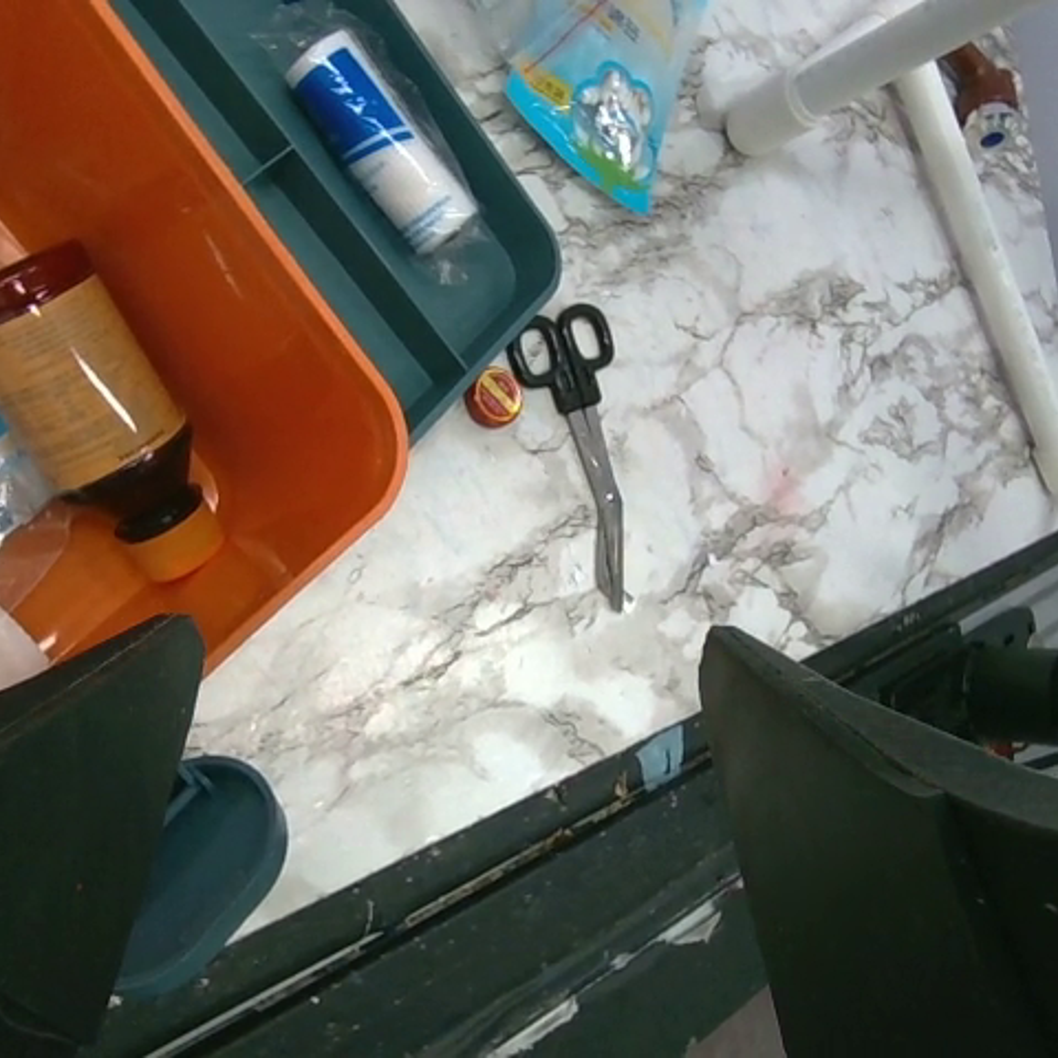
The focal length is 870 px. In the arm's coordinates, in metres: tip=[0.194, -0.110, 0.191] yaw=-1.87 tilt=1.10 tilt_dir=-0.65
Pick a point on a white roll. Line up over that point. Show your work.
White roll: pixel (380, 137)
Going straight down, the gripper lands at: (168, 646)
Error right in the picture ≈ 0.062 m
Error up in the picture ≈ 0.191 m
Picture right, in the arm's axes = (cos(yaw), sin(yaw)) = (cos(-1.87), sin(-1.87)) = (-0.295, -0.956)
Picture up, in the arm's axes = (-sin(yaw), cos(yaw)) = (0.956, -0.295)
Move = error right × picture right + error up × picture up = 0.062 × (-0.295, -0.956) + 0.191 × (0.956, -0.295) = (0.164, -0.116) m
Target = tip + move = (0.194, -0.110) + (0.164, -0.116) = (0.358, -0.226) m
Distance to move = √(0.164² + (-0.116)²) = 0.201 m
Already lined up (within 0.02 m)? 0.201 ≥ 0.02, so no
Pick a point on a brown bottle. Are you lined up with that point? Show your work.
Brown bottle: pixel (76, 397)
Going straight down, the gripper lands at: (168, 646)
Error right in the picture ≈ -0.043 m
Error up in the picture ≈ 0.067 m
Picture right, in the arm's axes = (cos(yaw), sin(yaw)) = (cos(-1.87), sin(-1.87)) = (-0.295, -0.956)
Picture up, in the arm's axes = (-sin(yaw), cos(yaw)) = (0.956, -0.295)
Move = error right × picture right + error up × picture up = -0.043 × (-0.295, -0.956) + 0.067 × (0.956, -0.295) = (0.077, 0.021) m
Target = tip + move = (0.194, -0.110) + (0.077, 0.021) = (0.271, -0.089) m
Distance to move = √(0.077² + 0.021²) = 0.080 m
Lined up (within 0.02 m)? 0.080 ≥ 0.02, so no
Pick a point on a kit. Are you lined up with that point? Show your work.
Kit: pixel (100, 199)
Going straight down, the gripper lands at: (168, 646)
Error right in the picture ≈ -0.042 m
Error up in the picture ≈ 0.116 m
Picture right, in the arm's axes = (cos(yaw), sin(yaw)) = (cos(-1.87), sin(-1.87)) = (-0.295, -0.956)
Picture up, in the arm's axes = (-sin(yaw), cos(yaw)) = (0.956, -0.295)
Move = error right × picture right + error up × picture up = -0.042 × (-0.295, -0.956) + 0.116 × (0.956, -0.295) = (0.123, 0.006) m
Target = tip + move = (0.194, -0.110) + (0.123, 0.006) = (0.317, -0.104) m
Distance to move = √(0.123² + 0.006²) = 0.123 m
Lined up (within 0.02 m)? 0.123 ≥ 0.02, so no
